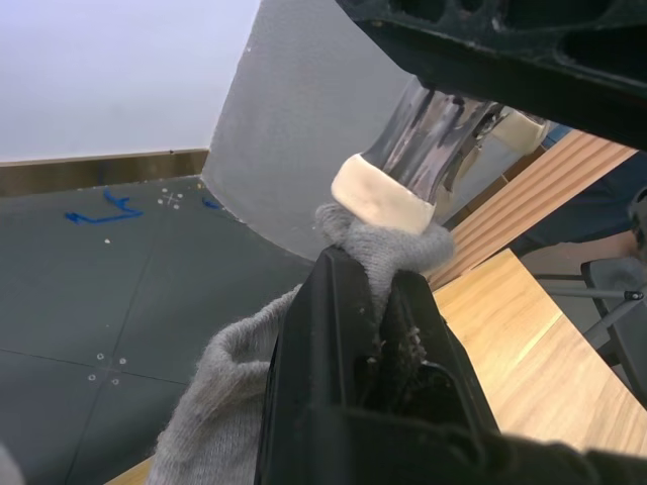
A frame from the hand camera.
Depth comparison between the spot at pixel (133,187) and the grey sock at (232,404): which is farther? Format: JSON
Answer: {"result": "spot at pixel (133,187)"}
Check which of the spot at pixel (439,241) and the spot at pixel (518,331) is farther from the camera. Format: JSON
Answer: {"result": "spot at pixel (518,331)"}
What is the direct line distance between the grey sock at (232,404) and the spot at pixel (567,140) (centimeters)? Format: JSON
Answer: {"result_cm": 36.6}
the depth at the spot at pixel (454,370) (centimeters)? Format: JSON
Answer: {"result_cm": 6.2}
